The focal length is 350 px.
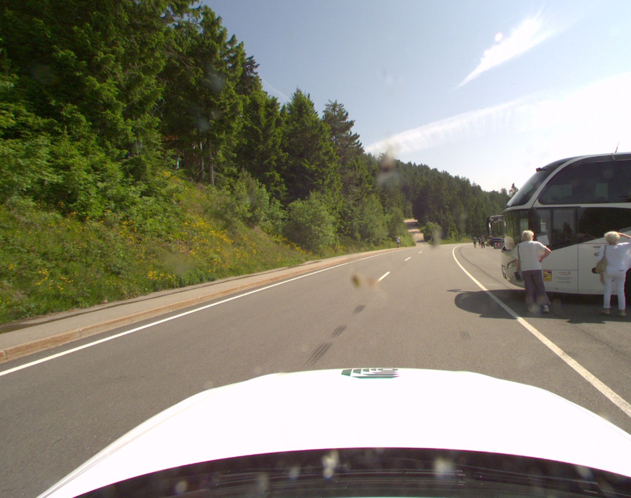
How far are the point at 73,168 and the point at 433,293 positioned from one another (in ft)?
37.9

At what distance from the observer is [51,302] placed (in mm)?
8530

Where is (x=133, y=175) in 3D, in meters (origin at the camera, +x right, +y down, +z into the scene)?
(-7.31, -3.02, 15.42)

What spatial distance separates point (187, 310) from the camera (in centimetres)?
838

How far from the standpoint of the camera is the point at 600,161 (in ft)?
22.2

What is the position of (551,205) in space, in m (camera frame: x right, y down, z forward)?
(5.34, -0.97, 7.16)

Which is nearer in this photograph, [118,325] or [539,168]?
[118,325]

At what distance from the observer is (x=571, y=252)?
7.03 m

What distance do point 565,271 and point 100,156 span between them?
1547 centimetres

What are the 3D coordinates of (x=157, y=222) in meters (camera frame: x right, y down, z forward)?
(-6.34, -1.10, 15.39)

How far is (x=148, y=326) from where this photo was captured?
6.91 meters

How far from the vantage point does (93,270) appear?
1007cm

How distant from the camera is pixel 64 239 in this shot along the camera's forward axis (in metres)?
10.6

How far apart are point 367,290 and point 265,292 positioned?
2.99m

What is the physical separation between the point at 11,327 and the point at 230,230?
12513 mm

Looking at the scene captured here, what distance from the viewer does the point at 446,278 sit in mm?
12441

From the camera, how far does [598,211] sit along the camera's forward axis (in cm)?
676

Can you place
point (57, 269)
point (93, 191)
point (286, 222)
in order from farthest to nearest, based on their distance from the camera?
point (286, 222)
point (93, 191)
point (57, 269)

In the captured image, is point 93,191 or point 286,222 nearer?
point 93,191

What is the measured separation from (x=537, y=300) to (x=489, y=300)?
1.32 m

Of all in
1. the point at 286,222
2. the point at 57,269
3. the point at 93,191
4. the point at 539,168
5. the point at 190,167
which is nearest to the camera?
the point at 539,168

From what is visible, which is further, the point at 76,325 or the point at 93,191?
the point at 93,191

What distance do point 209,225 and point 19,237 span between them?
9.24 meters
